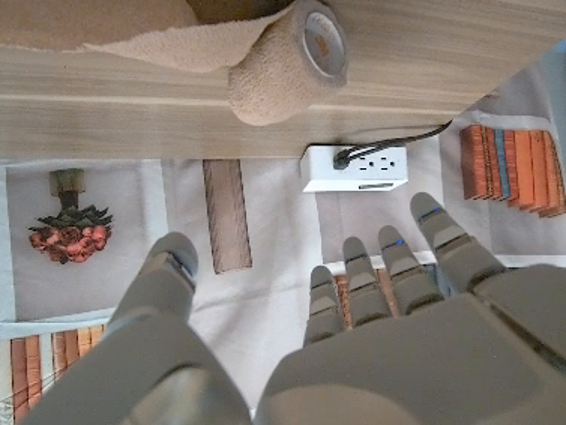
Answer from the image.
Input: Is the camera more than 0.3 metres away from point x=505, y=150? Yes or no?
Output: Yes.
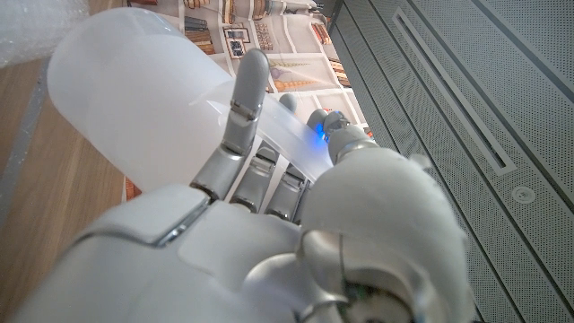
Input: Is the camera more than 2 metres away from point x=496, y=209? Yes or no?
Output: No.
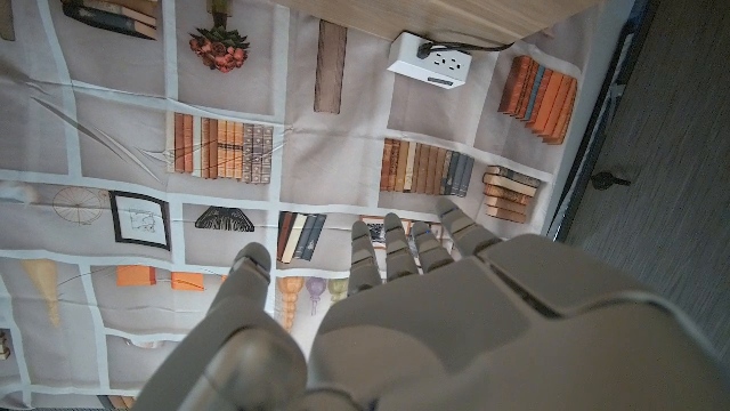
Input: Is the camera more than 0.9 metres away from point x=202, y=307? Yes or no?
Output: No.
